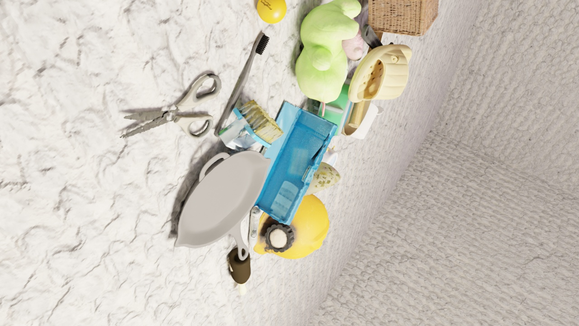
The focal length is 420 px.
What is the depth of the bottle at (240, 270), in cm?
96.1
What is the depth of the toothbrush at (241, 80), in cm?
61.4
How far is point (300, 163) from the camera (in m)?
0.773
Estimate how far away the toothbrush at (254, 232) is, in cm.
94.6
